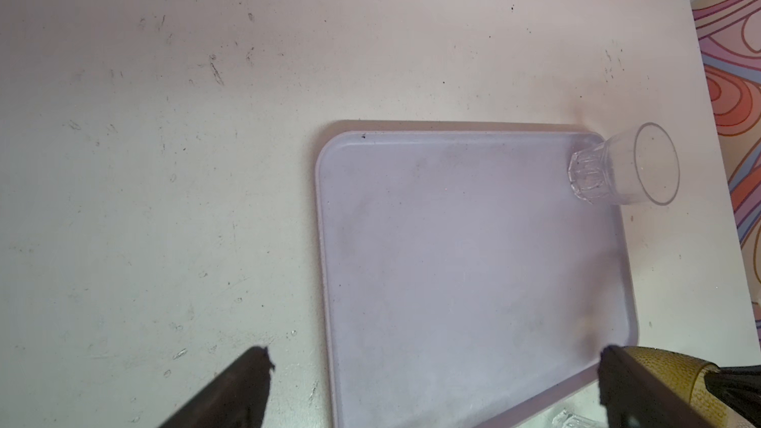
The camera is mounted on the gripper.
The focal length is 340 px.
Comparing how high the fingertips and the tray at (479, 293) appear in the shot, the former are lower.
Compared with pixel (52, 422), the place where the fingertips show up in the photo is higher.
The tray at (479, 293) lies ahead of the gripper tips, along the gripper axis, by 19 cm.
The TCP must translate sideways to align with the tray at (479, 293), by 5 cm right.
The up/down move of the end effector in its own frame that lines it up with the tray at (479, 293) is 16 cm down.
